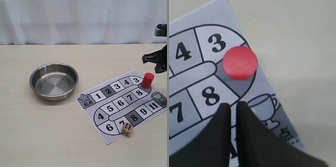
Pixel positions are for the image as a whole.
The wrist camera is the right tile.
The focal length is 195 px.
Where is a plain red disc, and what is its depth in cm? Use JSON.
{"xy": [240, 63], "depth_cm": 18.5}
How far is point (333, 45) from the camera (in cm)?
23.4
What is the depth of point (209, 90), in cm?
24.1
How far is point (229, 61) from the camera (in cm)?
18.6
